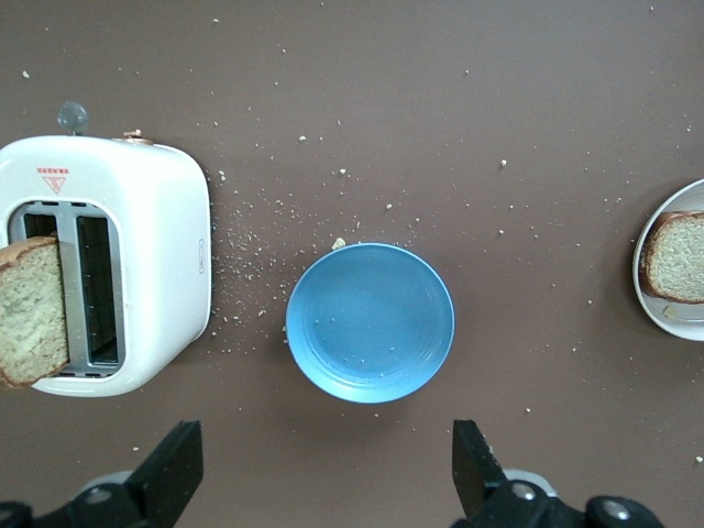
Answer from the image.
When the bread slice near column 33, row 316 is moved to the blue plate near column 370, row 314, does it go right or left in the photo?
right

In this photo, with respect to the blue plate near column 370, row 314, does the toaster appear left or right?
left

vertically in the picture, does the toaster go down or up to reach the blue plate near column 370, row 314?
down

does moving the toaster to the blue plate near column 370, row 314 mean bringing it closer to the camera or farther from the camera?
farther

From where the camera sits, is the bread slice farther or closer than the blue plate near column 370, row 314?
closer

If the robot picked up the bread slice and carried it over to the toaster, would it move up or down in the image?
up

